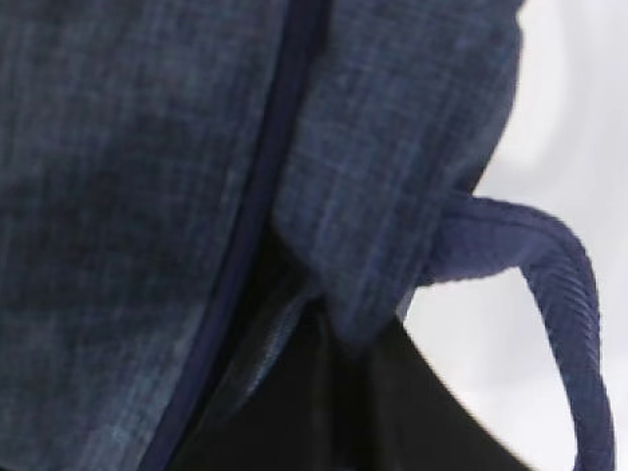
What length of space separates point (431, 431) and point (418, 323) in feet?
0.835

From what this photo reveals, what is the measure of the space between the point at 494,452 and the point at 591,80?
0.947ft

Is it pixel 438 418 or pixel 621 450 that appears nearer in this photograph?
pixel 438 418

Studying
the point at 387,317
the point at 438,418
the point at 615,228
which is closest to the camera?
the point at 438,418

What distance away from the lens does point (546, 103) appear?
0.318 m

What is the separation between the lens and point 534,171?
0.321 metres

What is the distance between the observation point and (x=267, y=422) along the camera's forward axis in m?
0.080

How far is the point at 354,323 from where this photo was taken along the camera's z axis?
10.5 cm

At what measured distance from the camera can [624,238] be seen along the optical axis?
1.057ft

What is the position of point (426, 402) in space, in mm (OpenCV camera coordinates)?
(14, 21, 84)

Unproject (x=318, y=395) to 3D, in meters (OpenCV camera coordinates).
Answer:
(0.001, 0.021, 0.086)

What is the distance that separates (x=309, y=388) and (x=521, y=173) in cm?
26.1

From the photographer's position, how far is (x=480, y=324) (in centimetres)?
32.7

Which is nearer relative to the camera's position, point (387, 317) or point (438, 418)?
point (438, 418)

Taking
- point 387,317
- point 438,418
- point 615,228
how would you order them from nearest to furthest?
point 438,418 → point 387,317 → point 615,228

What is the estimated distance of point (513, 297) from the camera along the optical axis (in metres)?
0.326

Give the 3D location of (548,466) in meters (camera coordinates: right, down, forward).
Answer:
(0.118, 0.116, 0.332)

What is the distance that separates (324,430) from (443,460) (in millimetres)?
15

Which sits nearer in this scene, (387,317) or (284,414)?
(284,414)

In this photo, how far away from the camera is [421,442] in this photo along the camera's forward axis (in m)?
0.075

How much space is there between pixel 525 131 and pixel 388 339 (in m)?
0.248

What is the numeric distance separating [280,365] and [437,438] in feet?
0.085

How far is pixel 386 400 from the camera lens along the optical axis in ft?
0.277
